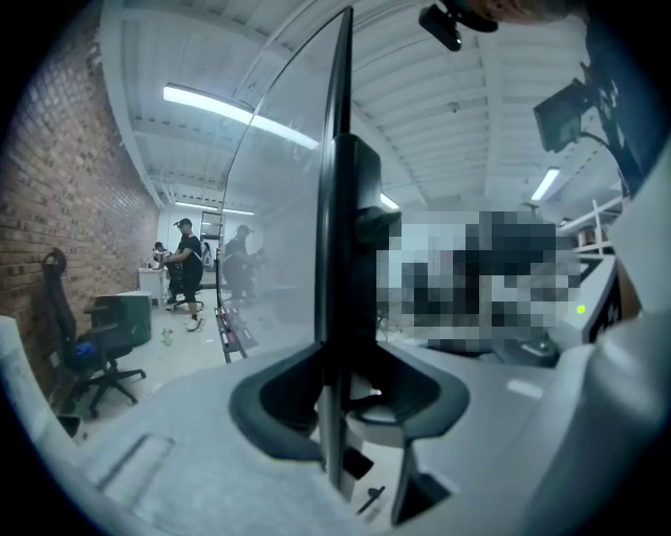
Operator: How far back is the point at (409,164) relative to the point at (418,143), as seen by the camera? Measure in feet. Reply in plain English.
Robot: I'd say 1.6 feet.
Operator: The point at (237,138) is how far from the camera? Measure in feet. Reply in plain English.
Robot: Depth: 5.2 feet.
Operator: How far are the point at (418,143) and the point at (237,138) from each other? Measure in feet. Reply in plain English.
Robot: 8.1 feet
